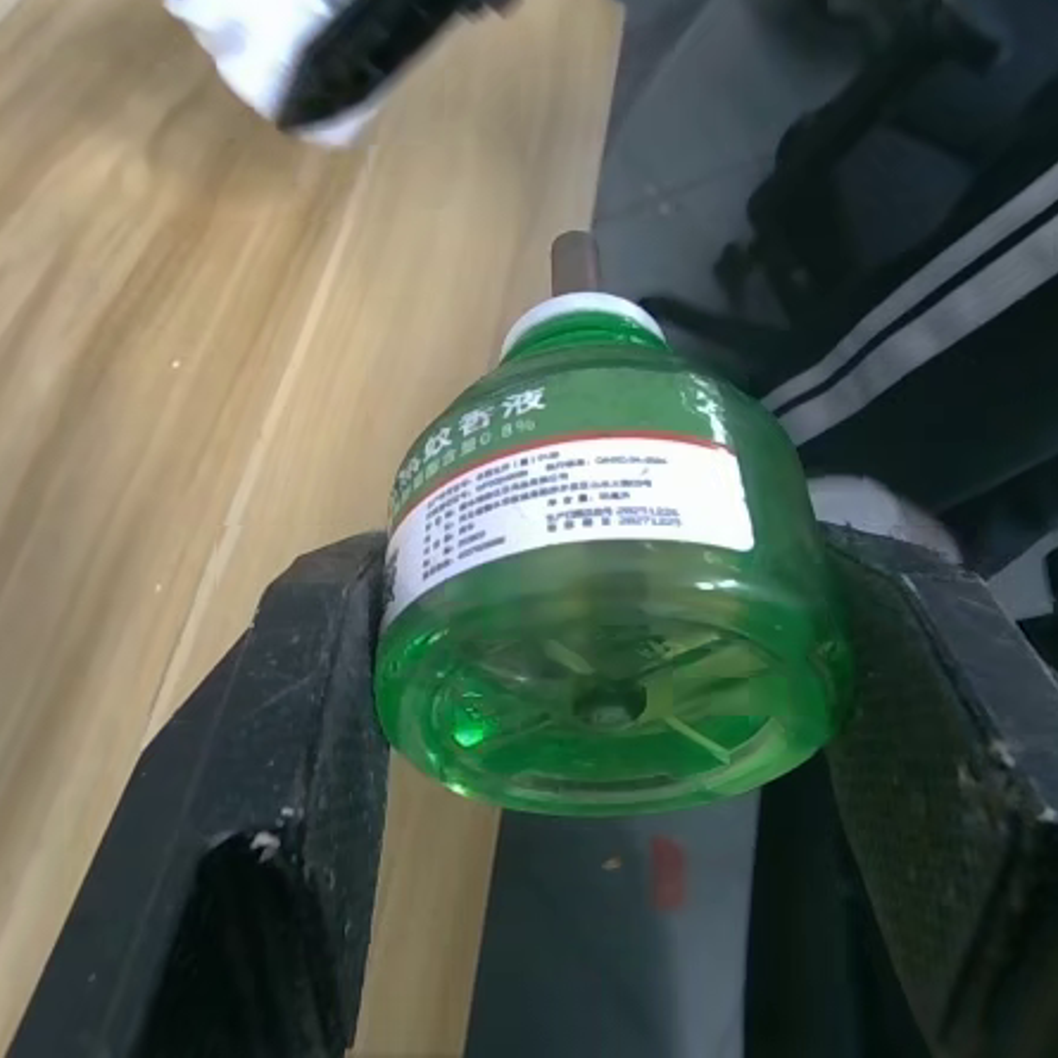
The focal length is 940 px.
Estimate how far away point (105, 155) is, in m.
0.350
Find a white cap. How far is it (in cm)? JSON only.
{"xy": [576, 303], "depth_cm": 11.0}
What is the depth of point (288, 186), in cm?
38.4
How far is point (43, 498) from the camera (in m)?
0.280
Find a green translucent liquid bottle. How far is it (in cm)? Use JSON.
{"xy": [612, 635], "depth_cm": 7.5}
